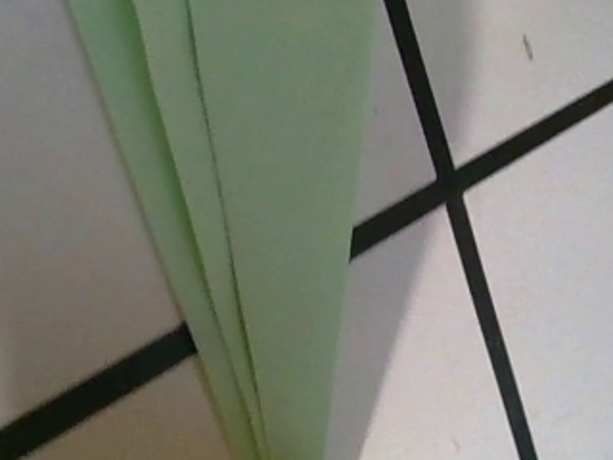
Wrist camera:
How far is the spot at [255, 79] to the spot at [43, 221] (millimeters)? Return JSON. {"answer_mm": 28}
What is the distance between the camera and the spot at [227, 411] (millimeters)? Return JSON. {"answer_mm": 88}
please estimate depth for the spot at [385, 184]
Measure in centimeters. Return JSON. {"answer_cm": 10.2}
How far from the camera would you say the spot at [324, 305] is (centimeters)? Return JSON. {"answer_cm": 9.3}
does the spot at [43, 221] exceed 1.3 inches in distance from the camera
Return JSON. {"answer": true}
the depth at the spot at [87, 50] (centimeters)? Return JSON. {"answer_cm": 7.8}
